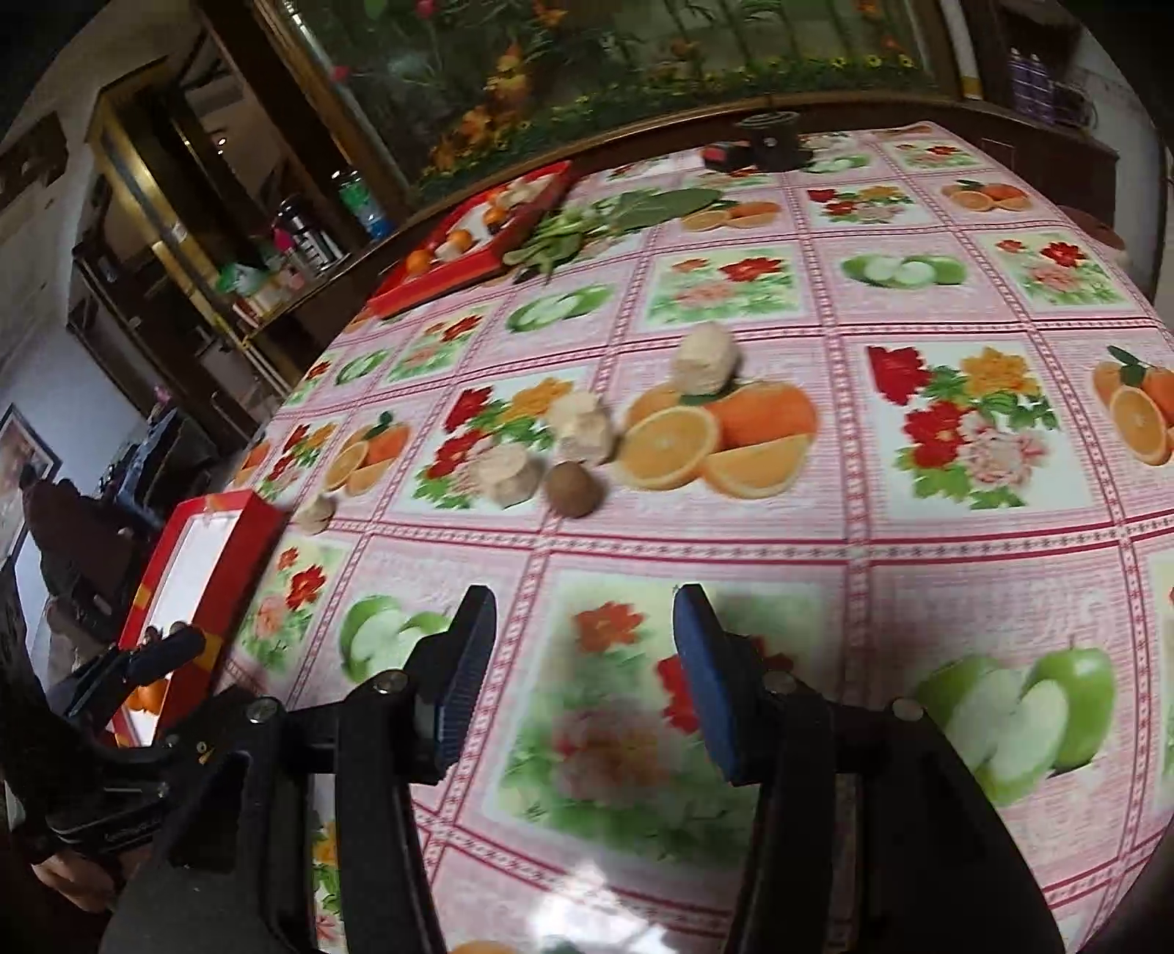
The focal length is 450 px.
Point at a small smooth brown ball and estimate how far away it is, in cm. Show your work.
Location: (572, 492)
Opposite edges: (551, 469), (591, 512)
Size in pixels = √((591 - 551)² + (512 - 469)²) = 59 px
Physical size ≈ 2.3 cm
Distance = focal length · physical size / size in pixels = 450 · 2.3 / 59 = 17.5 cm
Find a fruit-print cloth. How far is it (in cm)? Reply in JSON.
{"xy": [955, 475], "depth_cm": 12.3}
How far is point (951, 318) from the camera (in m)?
0.160
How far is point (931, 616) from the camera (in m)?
0.103
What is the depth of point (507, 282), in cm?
38.7
